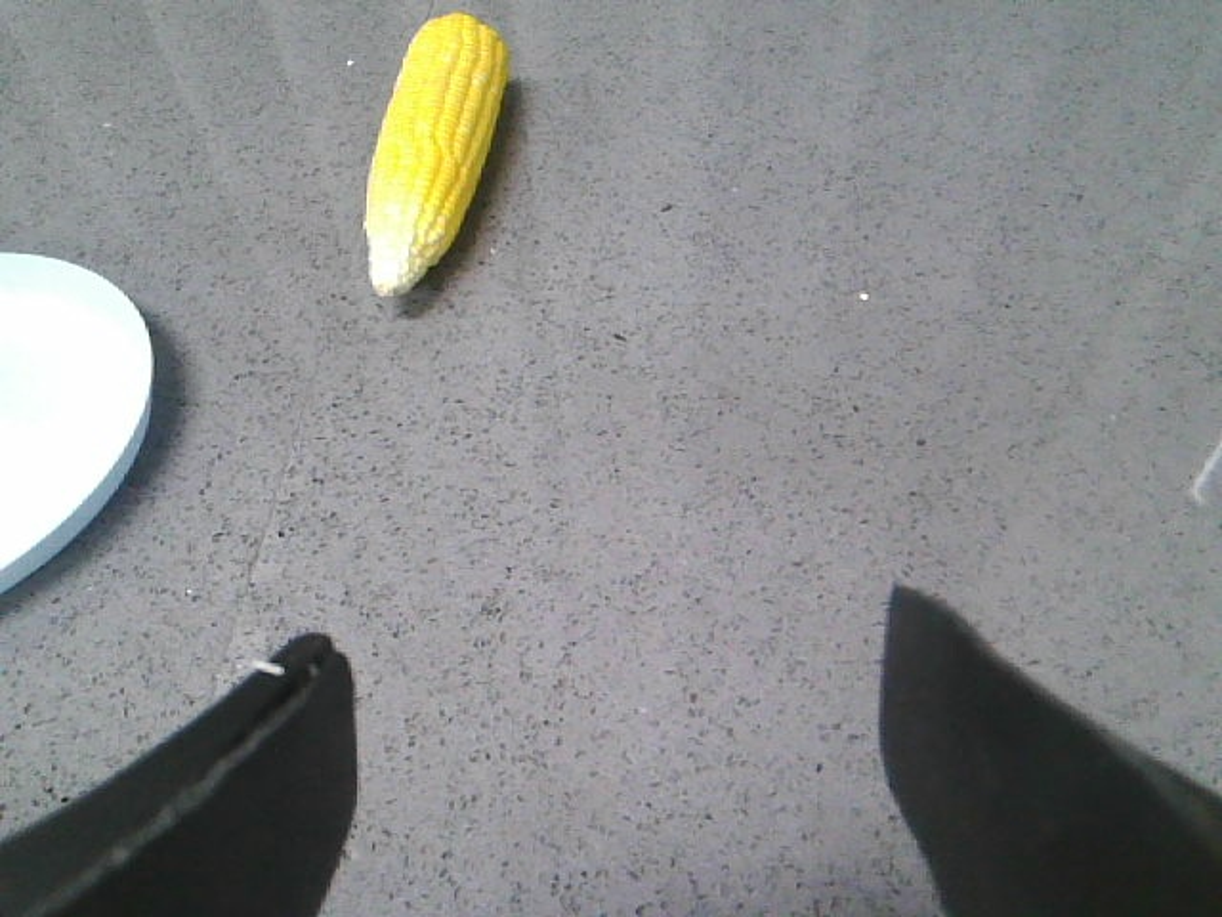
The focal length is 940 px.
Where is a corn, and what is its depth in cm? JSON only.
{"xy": [440, 123], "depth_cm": 42.2}
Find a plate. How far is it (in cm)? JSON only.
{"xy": [73, 335], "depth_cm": 39.0}
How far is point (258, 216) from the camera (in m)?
0.448
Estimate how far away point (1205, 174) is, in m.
0.444
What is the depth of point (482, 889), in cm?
25.6
